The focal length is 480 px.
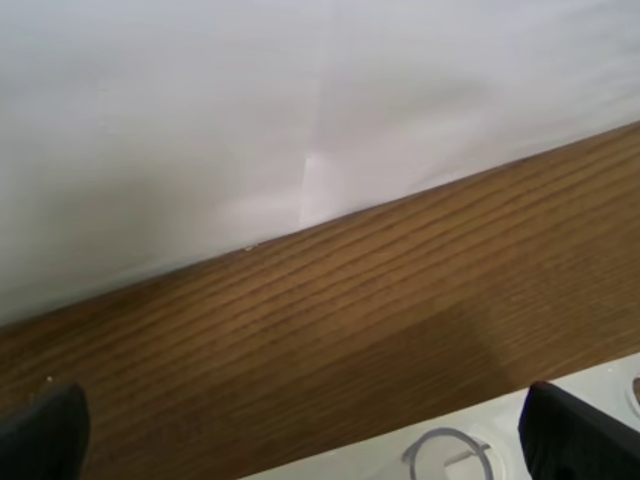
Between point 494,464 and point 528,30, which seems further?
point 528,30

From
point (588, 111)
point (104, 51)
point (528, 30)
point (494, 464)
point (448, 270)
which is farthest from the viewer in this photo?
point (588, 111)

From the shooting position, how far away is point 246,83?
0.628 ft

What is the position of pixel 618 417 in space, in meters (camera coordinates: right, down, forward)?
(0.088, 0.052, 0.144)

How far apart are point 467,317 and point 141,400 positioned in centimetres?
17.2

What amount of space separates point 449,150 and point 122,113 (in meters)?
0.189

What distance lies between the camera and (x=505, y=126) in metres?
0.298

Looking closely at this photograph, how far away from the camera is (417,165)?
288 mm

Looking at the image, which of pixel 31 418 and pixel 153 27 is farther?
pixel 153 27

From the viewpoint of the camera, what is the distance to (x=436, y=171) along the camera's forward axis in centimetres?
30.1

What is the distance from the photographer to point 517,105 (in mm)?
287

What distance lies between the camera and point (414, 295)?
268 millimetres

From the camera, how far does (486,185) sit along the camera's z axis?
0.320 metres

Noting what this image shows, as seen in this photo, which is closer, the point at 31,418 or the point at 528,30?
the point at 31,418

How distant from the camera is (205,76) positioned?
18.1 cm

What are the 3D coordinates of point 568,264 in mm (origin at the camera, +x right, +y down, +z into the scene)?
(147, 14, 289)

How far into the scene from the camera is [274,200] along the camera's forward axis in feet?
0.836

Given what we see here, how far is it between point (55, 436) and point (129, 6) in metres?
0.129

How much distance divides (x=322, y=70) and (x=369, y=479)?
0.156 metres

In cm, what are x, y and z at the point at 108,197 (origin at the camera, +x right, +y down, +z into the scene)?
(-9.3, -1.9, 20.7)

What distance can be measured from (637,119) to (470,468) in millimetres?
347

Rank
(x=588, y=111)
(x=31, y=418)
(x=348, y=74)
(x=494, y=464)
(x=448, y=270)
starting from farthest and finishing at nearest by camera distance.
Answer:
1. (x=588, y=111)
2. (x=448, y=270)
3. (x=348, y=74)
4. (x=494, y=464)
5. (x=31, y=418)

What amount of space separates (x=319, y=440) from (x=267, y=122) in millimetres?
146
